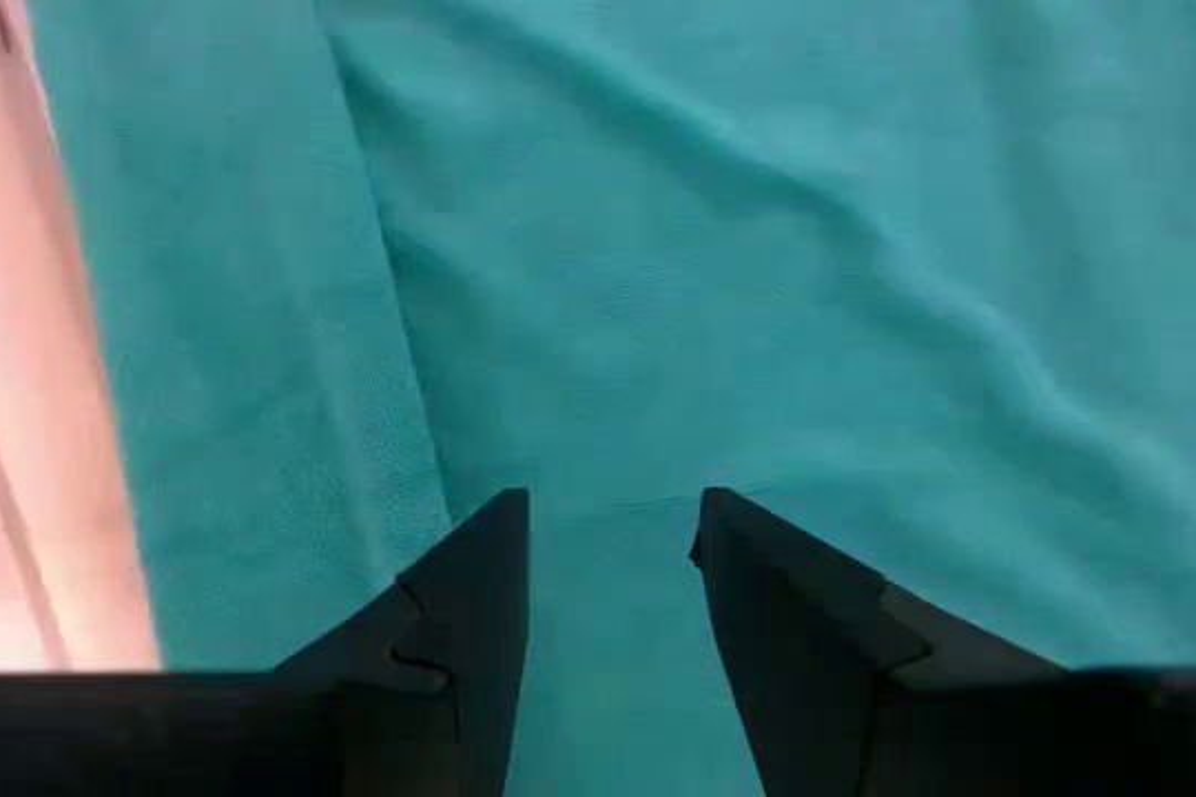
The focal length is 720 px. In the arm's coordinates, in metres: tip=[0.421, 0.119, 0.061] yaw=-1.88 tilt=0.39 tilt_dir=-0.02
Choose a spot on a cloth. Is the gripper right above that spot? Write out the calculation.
Cloth: pixel (811, 253)
Going straight down, the gripper lands at: (632, 483)
Gap right in the image ~ 0.041 m
Gap up in the image ~ 0.053 m
Image right, in the arm's axes = (cos(yaw), sin(yaw)) = (cos(-1.88), sin(-1.88)) = (-0.304, -0.953)
Image up, in the arm's axes = (-sin(yaw), cos(yaw)) = (0.953, -0.304)
Move = gap right * image right + gap up * image up = 0.041 * (-0.304, -0.953) + 0.053 * (0.953, -0.304) = (0.038, -0.055) m
New position = tip + move = (0.421, 0.119) + (0.038, -0.055) = (0.459, 0.064) m
Distance to move = sqrt(0.038**2 + (-0.055)**2) = 0.067 m
Lined up (within 0.02 m)? 0.067 >= 0.02, so no
